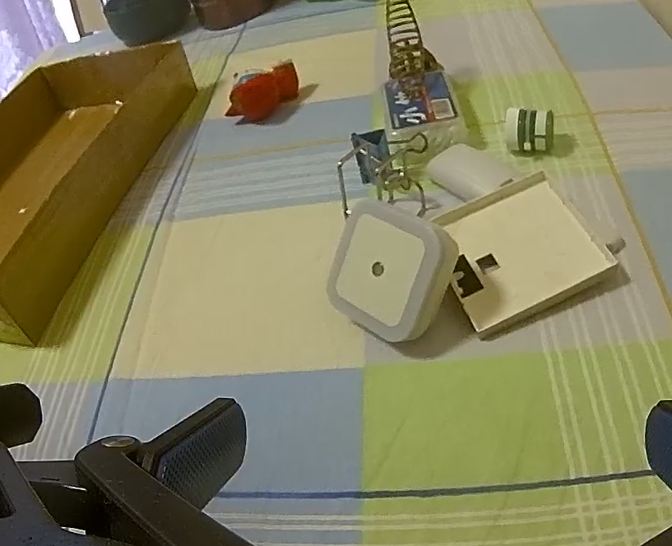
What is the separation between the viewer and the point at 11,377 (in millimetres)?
399

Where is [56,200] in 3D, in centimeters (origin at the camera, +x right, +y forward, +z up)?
(-21.5, 43.3, 5.3)

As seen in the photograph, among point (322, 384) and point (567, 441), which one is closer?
point (567, 441)

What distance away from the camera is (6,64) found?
1781 millimetres

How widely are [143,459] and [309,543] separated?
0.644ft

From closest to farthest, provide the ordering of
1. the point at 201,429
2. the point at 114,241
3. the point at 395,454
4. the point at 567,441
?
1. the point at 201,429
2. the point at 567,441
3. the point at 395,454
4. the point at 114,241

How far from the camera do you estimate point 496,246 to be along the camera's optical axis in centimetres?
35.4

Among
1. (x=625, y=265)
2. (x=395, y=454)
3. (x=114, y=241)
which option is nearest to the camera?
(x=395, y=454)

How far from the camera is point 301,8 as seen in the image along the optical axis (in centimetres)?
72.4

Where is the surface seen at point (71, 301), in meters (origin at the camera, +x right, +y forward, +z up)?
(-0.203, 0.440, -0.022)

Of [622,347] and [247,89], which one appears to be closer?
[622,347]

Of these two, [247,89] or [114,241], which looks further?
[247,89]

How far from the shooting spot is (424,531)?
10.15 inches

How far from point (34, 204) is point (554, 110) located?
48.3cm

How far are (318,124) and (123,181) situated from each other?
17.9cm

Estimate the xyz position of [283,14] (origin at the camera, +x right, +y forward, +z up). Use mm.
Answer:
(-75, 726, 322)

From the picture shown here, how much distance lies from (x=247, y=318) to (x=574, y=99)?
0.31 metres

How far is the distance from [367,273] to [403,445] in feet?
0.31

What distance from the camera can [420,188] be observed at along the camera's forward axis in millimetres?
425

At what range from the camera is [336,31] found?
2.135ft

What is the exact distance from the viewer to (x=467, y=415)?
11.56 inches

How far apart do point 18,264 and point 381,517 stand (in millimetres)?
301

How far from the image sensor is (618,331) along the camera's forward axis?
0.988 ft
